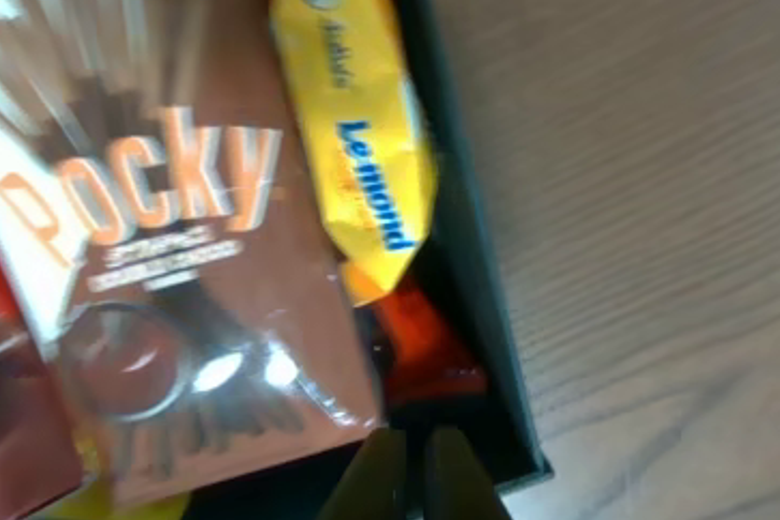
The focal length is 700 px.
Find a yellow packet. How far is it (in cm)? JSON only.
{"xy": [366, 140], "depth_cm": 15.9}
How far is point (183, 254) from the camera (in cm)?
16.3
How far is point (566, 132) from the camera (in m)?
0.25
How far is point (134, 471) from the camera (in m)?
0.18
